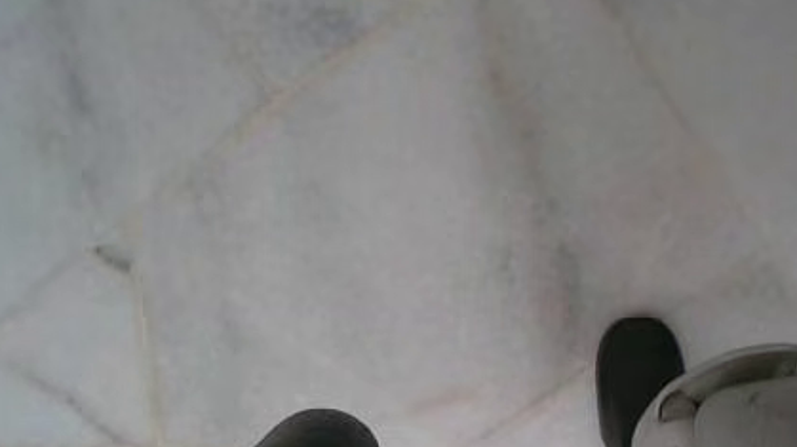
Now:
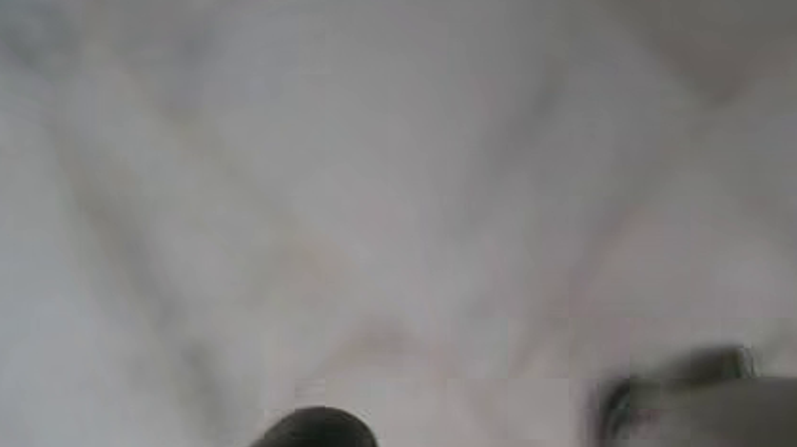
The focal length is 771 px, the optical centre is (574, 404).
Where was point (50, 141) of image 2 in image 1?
[475, 5]
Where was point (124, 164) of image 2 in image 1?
[545, 45]
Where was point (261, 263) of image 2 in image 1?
[659, 179]
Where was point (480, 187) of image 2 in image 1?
out of view
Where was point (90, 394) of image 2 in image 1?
[449, 272]
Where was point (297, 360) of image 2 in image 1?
[668, 286]
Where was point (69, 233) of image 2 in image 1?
[471, 103]
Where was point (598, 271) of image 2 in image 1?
out of view
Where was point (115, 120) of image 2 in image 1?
out of view
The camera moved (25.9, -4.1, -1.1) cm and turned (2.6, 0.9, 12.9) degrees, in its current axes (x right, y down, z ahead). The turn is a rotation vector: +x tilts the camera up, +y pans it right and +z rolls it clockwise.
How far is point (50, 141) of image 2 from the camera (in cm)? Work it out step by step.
Same point in image 1: (475, 5)
Lens distortion: small
Corrected for the turn = (475, 5) rotated by (-2.6, -0.9, -12.9) degrees = (384, 80)
Shift in x = 384 - 50 = 334 px
Pixels from centre = 384 - 574 = -190 px
Depth = (focal length * move right - pixels from centre * move ahead) / shift = (771 * 25.9 - (-190) * (-1.1)) / 334 = (19968.9 - 209) / 334 = 19759.9 / 334 = 59.2 cm
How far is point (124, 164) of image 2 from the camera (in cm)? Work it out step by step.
Same point in image 1: (545, 45)
Lens distortion: small
Corrected for the turn = (545, 45) rotated by (-2.6, -0.9, -12.9) degrees = (459, 102)
Shift in x = 459 - 124 = 335 px
Pixels from centre = 459 - 574 = -115 px
Depth = (focal length * move right - pixels from centre * move ahead) / shift = (771 * 25.9 - (-115) * (-1.1)) / 335 = (19968.9 - 126.5) / 335 = 19842.4 / 335 = 59.2 cm
